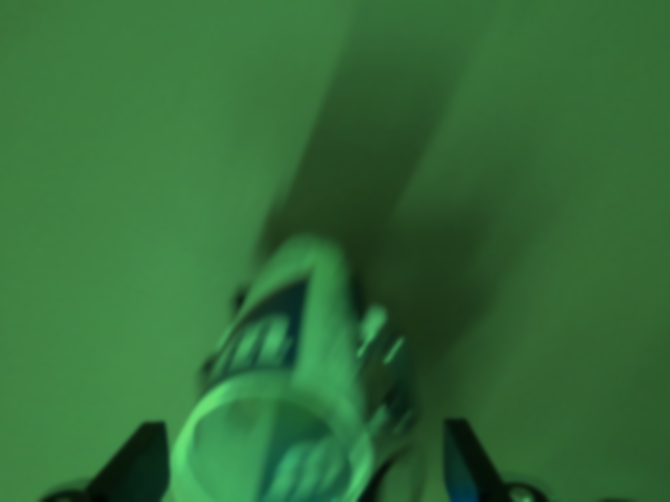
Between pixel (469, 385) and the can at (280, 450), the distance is 0.268 meters.
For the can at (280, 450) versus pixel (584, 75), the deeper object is pixel (584, 75).
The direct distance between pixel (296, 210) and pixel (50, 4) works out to 0.202 meters.
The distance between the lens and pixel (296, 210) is 0.350 meters.
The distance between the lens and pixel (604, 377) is 0.424 meters.
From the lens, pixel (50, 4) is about 0.291 meters away.
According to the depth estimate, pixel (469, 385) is 0.424 meters from the camera.
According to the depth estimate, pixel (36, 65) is 0.307 meters from the camera.
